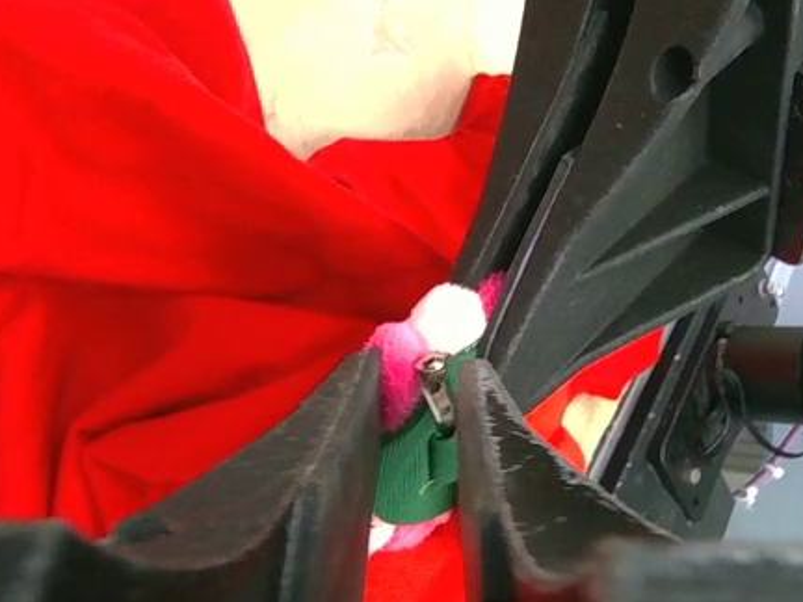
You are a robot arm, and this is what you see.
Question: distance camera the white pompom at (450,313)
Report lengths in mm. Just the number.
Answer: 153

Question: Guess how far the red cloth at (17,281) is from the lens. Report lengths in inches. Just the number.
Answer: 8

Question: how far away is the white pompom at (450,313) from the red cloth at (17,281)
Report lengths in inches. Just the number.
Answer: 5

